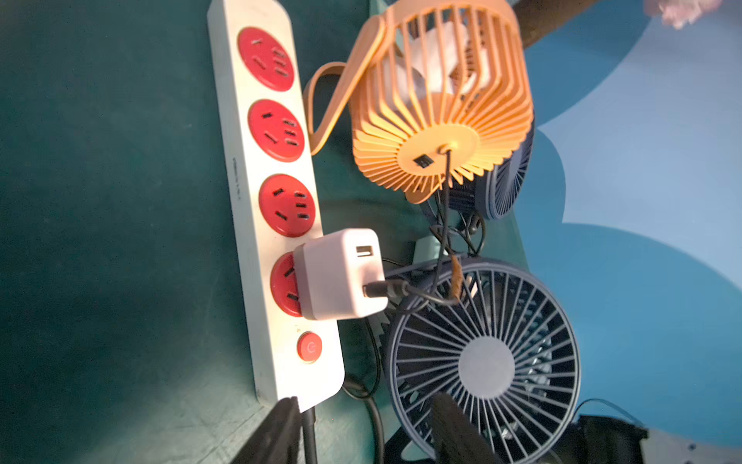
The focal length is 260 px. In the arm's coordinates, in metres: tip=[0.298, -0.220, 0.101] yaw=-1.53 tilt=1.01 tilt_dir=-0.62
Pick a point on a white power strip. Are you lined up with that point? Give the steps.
White power strip: pixel (295, 345)
Where the gripper would land, going straight down: (291, 366)
Offset right in the image: about 0.001 m
Offset up in the image: about 0.010 m
Image right, in the arm's axes = (cos(yaw), sin(yaw)) = (cos(-1.53), sin(-1.53)) = (0.041, -0.999)
Image up, in the arm's axes = (-sin(yaw), cos(yaw)) = (0.999, 0.041)
Move = offset right * image right + offset up * image up = 0.001 * (0.041, -0.999) + 0.010 * (0.999, 0.041) = (0.010, -0.001) m
New position = tip + move = (0.298, -0.220) + (0.010, -0.001) = (0.308, -0.221) m
Length of the move = sqrt(0.010^2 + (-0.001)^2) = 0.010 m
Lined up (within 0.02 m)? 0.010 < 0.02, so yes
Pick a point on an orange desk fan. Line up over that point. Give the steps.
Orange desk fan: pixel (434, 87)
Where the gripper would land, going straight down: (291, 366)
Offset right in the image: about 0.038 m
Offset up in the image: about 0.141 m
Image right, in the arm's axes = (cos(yaw), sin(yaw)) = (cos(-1.53), sin(-1.53)) = (0.041, -0.999)
Image up, in the arm's axes = (-sin(yaw), cos(yaw)) = (0.999, 0.041)
Move = offset right * image right + offset up * image up = 0.038 * (0.041, -0.999) + 0.141 * (0.999, 0.041) = (0.142, -0.032) m
New position = tip + move = (0.298, -0.220) + (0.142, -0.032) = (0.440, -0.252) m
Length of the move = sqrt(0.142^2 + (-0.032)^2) = 0.146 m
Lined up to begin with (within 0.02 m)? 0.146 >= 0.02, so no
